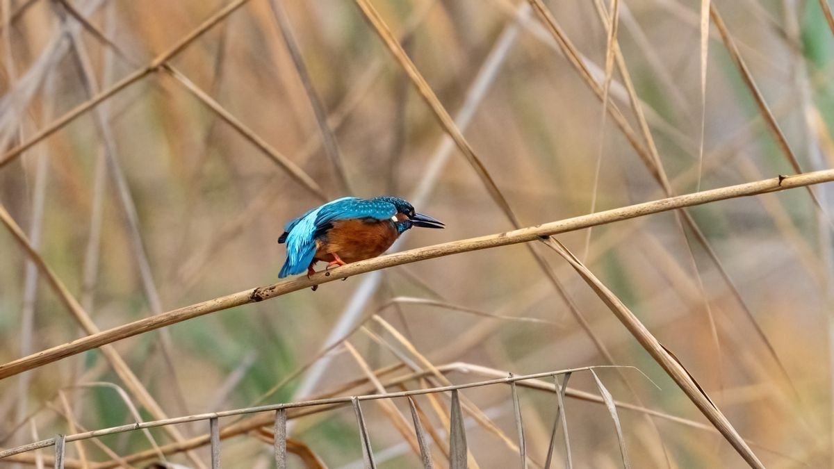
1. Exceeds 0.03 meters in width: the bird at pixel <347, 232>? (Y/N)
Y
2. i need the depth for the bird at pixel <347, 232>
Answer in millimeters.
1049
